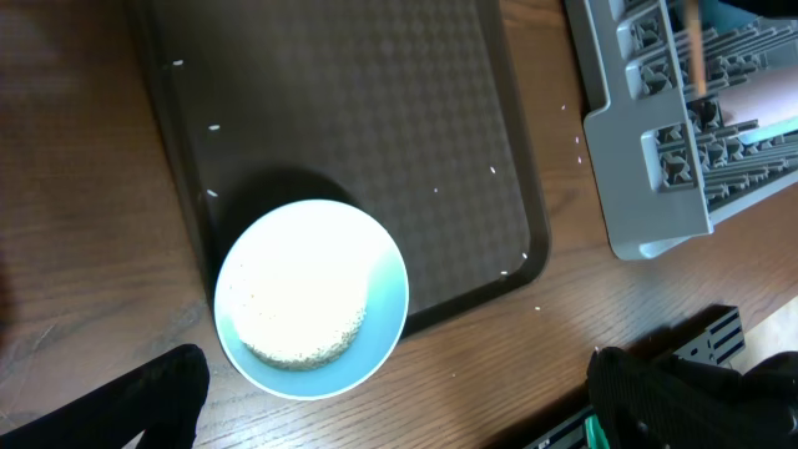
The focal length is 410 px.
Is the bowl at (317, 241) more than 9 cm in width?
yes
